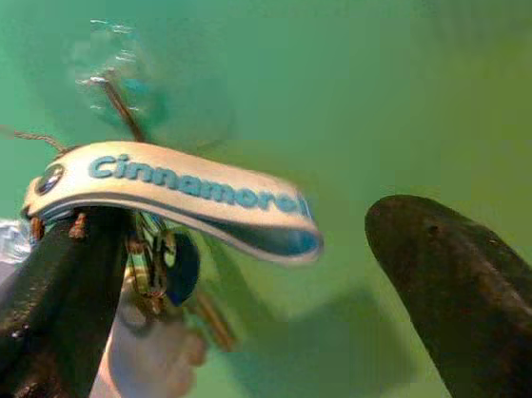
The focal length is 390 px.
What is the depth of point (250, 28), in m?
0.09
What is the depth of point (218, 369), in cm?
14.8
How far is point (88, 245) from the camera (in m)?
0.07
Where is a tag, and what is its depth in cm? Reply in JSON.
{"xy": [258, 213], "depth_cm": 8.3}
